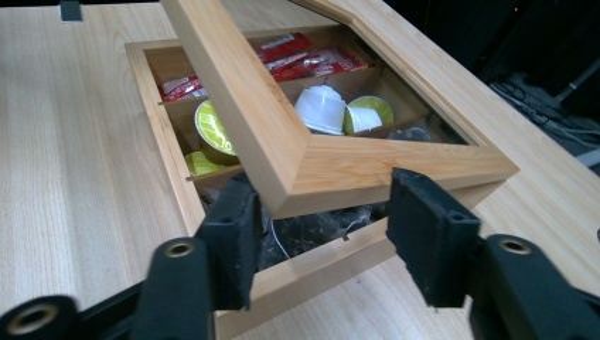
From the viewpoint of this shot, is pixel <446, 125> under 190 mm away? Return a boolean. -> False
Please estimate how far pixel <113, 170> lies from pixel <456, 155>. -> 263 mm
Please tell me the depth of pixel <313, 177> as seen from the camera. -> 91 mm
From the camera, how far is pixel <452, 43>? -> 1496 mm
Please tell me the depth of pixel <113, 170> as seen from the camera. -> 259 mm
What is the distance between the camera and pixel <43, 51>? -> 330 mm
Is it pixel <341, 148> or pixel <456, 155> that's closer to the camera? -> Pixel <341, 148>
Give me the direct distance from pixel <446, 125> to pixel <341, 148>. -> 184 mm
